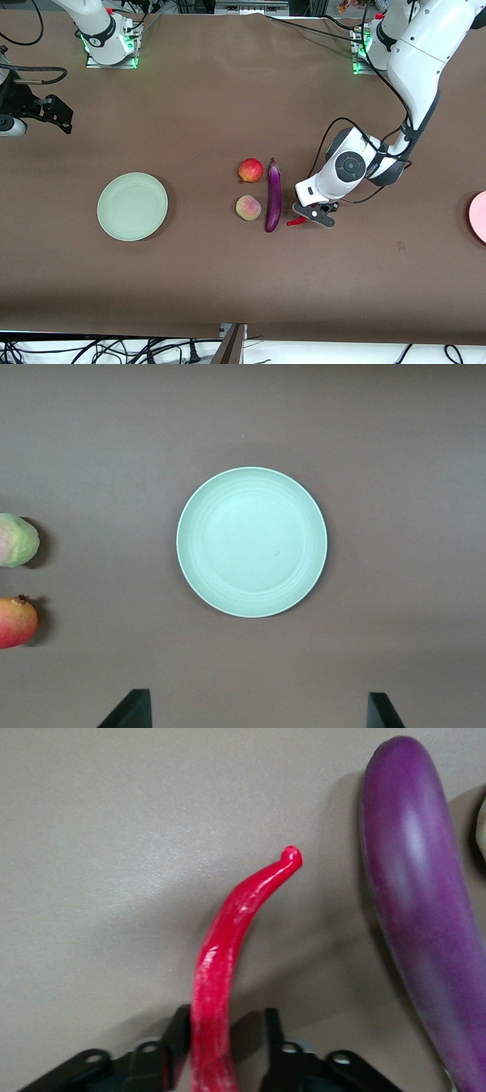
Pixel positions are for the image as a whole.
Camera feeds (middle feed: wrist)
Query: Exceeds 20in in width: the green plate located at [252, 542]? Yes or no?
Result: No.
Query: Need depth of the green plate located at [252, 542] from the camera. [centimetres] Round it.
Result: About 57cm.
